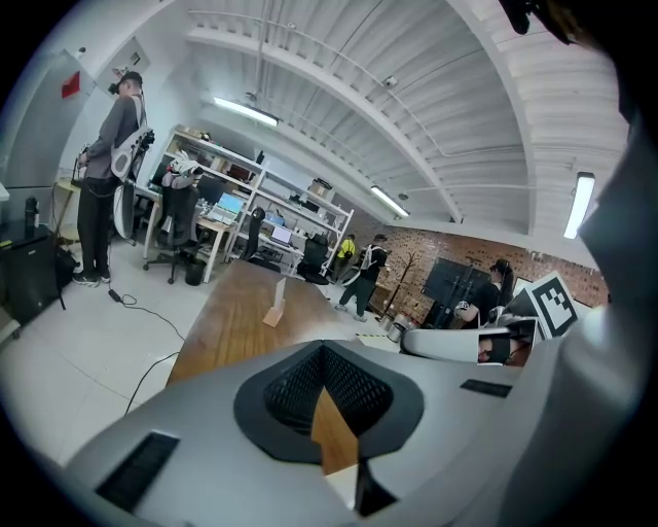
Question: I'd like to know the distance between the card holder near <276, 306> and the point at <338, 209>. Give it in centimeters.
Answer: About 301.4 cm

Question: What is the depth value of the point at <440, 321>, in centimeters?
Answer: About 221.5 cm

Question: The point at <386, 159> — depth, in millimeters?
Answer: About 2467 mm

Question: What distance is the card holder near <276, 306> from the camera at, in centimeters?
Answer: About 47.4 cm

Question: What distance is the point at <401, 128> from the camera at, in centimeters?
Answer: About 161.5 cm

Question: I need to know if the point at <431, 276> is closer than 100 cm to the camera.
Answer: No

